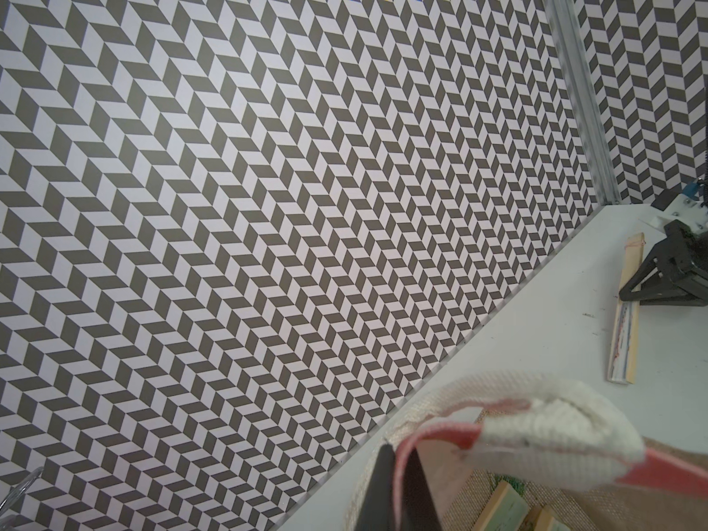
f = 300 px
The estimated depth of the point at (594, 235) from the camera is 0.59 meters.
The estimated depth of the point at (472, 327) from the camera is 0.61 meters.
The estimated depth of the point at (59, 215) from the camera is 0.40 meters.
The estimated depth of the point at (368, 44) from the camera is 0.48 meters.
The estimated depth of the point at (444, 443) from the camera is 0.08 meters.
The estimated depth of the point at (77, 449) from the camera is 0.44 meters.
